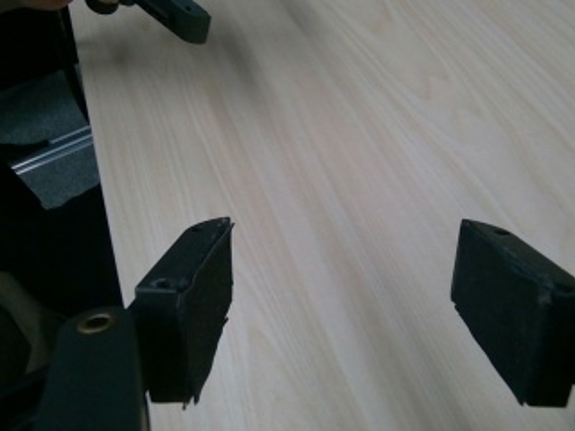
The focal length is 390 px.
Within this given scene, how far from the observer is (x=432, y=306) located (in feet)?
0.675

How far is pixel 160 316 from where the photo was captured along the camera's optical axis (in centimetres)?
6.9

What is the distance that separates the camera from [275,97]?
296 millimetres

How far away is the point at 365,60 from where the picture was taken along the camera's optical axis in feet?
0.968

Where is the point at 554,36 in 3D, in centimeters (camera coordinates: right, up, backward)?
(19.1, 12.8, -26.8)

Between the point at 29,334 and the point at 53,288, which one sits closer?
the point at 29,334

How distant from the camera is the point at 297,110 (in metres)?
0.286

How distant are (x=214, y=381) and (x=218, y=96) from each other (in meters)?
0.209

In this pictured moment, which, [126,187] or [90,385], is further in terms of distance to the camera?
[126,187]

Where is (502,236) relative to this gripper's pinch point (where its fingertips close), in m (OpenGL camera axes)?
(0.035, 0.002, 0.026)

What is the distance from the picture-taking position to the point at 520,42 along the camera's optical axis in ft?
0.894

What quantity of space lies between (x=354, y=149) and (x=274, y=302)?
0.113 m

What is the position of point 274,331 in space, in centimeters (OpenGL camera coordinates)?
(-0.7, -6.4, -21.8)

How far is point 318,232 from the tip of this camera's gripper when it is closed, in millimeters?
127

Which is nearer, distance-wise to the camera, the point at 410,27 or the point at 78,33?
the point at 410,27

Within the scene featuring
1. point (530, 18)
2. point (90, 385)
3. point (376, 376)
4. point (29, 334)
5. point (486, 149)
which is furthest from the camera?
point (29, 334)

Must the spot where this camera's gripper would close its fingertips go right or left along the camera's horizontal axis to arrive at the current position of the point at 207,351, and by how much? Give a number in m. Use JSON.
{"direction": "left", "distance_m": 0.031}

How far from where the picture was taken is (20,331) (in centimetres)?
32.7

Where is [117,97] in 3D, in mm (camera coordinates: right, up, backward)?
(-142, 99, -332)

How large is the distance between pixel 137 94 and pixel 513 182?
0.290 meters

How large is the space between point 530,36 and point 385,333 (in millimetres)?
238

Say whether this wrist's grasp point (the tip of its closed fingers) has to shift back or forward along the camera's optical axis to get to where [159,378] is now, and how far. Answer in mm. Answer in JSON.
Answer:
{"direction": "back", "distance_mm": 39}

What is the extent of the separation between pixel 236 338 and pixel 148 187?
12.9 cm

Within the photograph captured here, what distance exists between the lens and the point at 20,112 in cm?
134.9

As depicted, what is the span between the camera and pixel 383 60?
0.955 ft

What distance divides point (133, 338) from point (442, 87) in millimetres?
269

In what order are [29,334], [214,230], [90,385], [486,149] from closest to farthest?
[90,385], [214,230], [486,149], [29,334]
